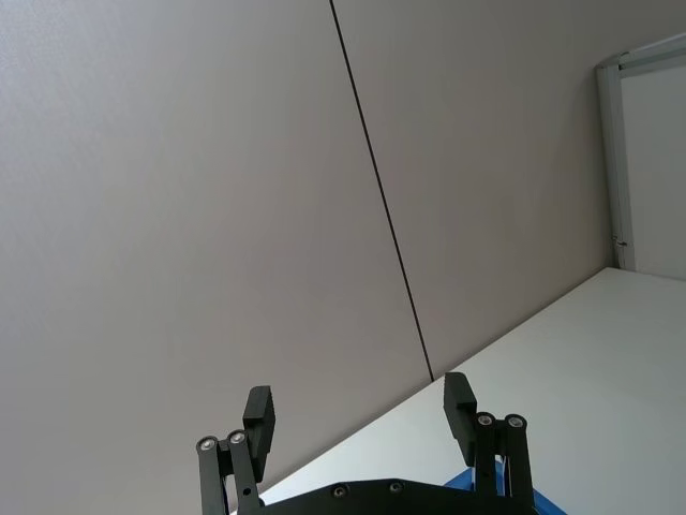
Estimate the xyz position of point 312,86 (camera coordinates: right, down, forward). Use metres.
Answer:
(-0.036, -0.181, 0.464)

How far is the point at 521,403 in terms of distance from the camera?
51.8 cm

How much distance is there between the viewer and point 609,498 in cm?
38.3

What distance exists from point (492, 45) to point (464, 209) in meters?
0.22

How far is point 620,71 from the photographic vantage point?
2.026ft

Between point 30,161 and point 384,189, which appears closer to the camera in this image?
point 30,161

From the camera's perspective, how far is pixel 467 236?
0.60 m

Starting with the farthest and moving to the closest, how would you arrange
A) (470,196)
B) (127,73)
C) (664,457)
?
(470,196), (664,457), (127,73)

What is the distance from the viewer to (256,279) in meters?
0.46

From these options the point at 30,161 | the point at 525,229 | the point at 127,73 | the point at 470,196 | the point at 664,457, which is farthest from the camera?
the point at 525,229

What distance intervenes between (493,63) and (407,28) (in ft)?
0.47

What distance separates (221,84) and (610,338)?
1.969 ft

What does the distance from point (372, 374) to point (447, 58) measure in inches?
16.58

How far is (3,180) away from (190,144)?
15.3 cm

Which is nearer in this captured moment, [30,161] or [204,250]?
[30,161]

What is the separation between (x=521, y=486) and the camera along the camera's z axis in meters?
0.13

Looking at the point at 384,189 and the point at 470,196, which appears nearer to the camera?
the point at 384,189

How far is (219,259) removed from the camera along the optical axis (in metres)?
0.44

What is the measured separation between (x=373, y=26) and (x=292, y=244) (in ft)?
0.89

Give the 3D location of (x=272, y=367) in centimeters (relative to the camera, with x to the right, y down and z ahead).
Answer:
(-8.2, 13.2, 48.0)

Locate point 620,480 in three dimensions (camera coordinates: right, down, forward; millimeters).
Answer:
(261, 217, 396)

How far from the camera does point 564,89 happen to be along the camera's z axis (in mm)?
641

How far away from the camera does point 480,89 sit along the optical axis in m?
0.57
